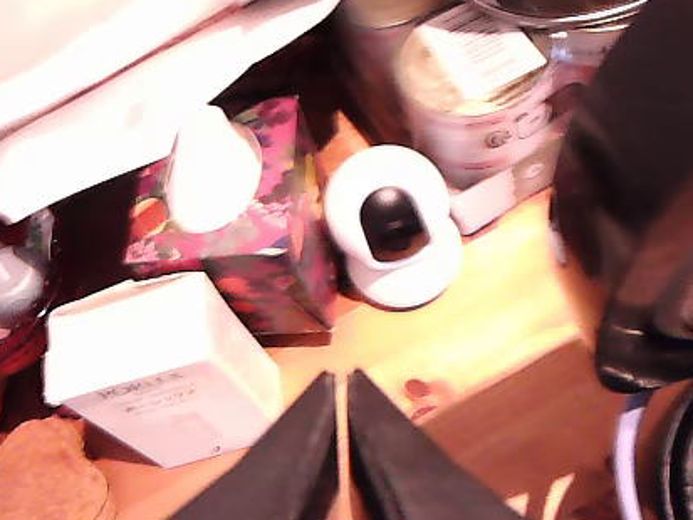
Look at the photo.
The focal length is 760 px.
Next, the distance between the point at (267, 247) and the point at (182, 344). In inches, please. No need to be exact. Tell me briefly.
~3 inches

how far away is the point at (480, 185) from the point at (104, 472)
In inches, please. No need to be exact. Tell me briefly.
Approximately 12 inches.

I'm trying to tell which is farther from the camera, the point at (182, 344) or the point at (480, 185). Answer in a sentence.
The point at (480, 185) is farther.

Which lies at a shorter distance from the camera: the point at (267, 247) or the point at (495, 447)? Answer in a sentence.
That would be the point at (267, 247).

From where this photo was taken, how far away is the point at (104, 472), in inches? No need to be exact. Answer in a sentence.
I'd say 20 inches.

